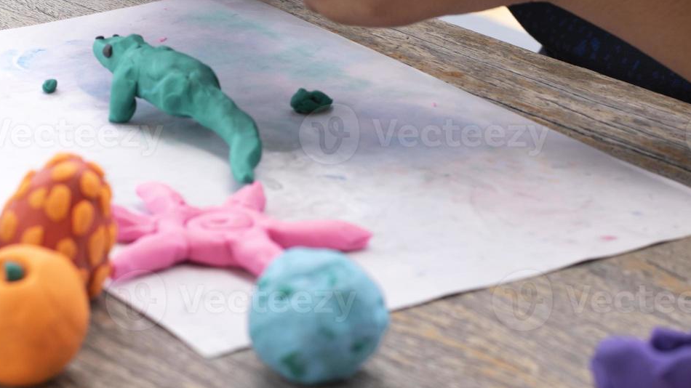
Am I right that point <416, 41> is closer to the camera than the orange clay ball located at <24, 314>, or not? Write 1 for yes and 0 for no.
0
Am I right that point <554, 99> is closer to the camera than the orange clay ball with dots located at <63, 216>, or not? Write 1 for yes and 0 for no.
0
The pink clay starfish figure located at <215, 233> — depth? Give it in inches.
16.1 inches
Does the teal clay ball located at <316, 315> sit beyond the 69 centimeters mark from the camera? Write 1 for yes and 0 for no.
0
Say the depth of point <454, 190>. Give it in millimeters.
459 millimeters
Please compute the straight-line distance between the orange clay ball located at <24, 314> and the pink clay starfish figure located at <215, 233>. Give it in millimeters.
74 millimeters
